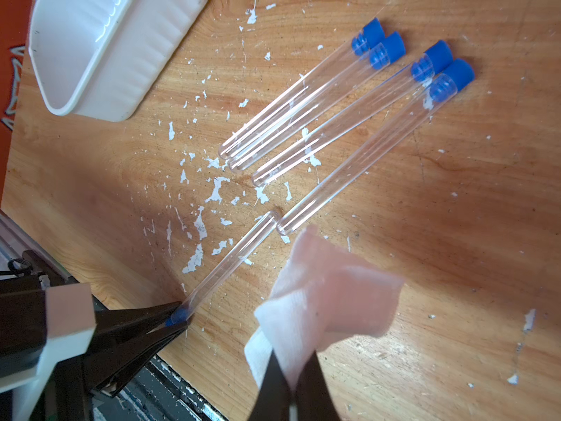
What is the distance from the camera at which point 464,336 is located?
0.141 metres

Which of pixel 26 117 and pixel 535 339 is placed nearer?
pixel 535 339

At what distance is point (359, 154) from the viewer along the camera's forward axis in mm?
173

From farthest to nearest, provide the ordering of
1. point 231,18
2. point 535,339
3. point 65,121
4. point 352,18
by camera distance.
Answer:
point 65,121
point 231,18
point 352,18
point 535,339

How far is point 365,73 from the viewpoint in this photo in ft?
0.563

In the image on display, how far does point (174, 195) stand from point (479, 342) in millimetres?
289

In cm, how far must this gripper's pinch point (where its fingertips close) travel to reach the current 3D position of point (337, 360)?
10.7

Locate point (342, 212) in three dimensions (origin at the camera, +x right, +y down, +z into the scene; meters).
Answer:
(0.048, 0.001, 0.178)

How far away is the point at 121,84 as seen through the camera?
0.264 m

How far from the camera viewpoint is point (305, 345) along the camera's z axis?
7.5cm

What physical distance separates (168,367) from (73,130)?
365 millimetres

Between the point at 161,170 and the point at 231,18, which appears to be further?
the point at 161,170

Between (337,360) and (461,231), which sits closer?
(461,231)

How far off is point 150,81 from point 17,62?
50.3cm

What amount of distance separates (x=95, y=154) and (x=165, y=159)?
154 mm

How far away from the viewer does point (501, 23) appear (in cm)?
13.3

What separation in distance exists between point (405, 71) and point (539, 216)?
0.381ft

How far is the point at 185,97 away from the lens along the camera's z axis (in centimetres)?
26.6

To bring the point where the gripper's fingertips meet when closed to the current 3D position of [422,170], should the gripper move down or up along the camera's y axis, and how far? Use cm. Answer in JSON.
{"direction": "up", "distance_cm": 7.4}

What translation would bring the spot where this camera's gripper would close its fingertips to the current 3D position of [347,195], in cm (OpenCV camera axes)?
(4.5, -5.9, 8.1)

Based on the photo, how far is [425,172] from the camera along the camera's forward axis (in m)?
0.152

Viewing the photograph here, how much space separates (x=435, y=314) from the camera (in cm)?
14.8

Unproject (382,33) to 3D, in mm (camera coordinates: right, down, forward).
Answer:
(71, -114, 157)

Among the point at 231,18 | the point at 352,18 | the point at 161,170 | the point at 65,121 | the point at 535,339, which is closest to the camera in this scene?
the point at 535,339

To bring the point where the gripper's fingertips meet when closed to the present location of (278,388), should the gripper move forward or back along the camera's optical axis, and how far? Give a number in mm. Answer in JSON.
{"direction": "back", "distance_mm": 30}

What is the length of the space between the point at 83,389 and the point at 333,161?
24.1cm

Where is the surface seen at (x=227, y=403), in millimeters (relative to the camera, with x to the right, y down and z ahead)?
(-49, 169, 229)
